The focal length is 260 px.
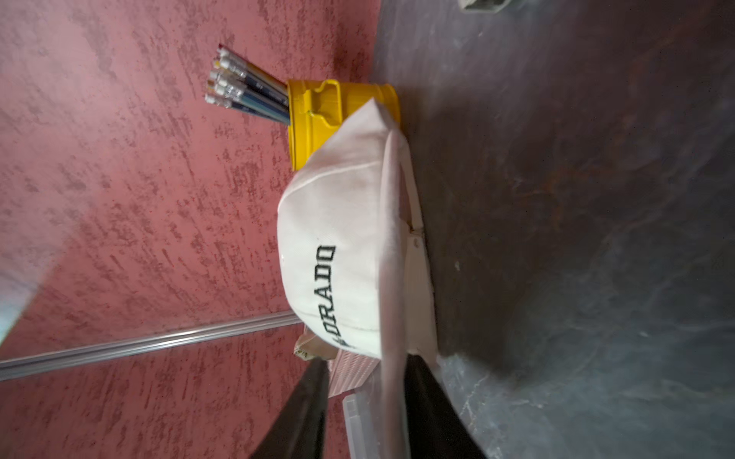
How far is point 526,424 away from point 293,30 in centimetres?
43.0

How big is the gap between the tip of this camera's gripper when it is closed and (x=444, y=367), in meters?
0.176

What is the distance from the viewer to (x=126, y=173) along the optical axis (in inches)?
15.83

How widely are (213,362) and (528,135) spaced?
94.0 centimetres

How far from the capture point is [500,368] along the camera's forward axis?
0.172 m

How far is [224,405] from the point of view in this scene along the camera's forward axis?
0.715 m

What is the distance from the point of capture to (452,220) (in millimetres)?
208

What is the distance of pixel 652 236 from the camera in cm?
9.5

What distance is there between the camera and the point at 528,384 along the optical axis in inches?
5.96

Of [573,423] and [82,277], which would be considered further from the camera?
[82,277]

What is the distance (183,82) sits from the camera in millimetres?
340

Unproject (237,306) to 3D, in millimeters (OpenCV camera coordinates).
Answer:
(-377, 230, 776)

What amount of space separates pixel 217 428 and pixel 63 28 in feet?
2.668

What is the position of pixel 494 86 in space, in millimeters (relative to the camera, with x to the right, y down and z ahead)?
(81, -79, 158)

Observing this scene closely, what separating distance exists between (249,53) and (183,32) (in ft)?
0.236

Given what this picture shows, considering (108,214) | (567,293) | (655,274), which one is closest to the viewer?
(655,274)

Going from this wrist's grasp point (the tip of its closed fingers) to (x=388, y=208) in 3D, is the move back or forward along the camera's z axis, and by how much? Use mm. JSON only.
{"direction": "forward", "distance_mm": 24}

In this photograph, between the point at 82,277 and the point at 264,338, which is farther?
the point at 264,338

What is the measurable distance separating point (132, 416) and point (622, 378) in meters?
0.993

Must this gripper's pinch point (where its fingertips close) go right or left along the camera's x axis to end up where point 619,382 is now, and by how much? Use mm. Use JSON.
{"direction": "right", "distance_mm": 108}

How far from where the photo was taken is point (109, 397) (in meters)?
0.687

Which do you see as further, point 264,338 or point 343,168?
point 264,338

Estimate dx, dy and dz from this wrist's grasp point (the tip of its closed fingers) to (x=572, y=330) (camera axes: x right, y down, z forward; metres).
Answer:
(0.101, -0.003, 0.030)

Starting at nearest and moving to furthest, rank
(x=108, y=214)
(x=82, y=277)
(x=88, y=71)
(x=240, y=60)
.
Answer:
(x=240, y=60)
(x=88, y=71)
(x=108, y=214)
(x=82, y=277)

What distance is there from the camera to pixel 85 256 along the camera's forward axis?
49.4 centimetres

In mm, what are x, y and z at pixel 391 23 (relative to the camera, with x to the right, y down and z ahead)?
(31, -205, 283)

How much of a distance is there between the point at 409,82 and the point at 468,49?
0.087m
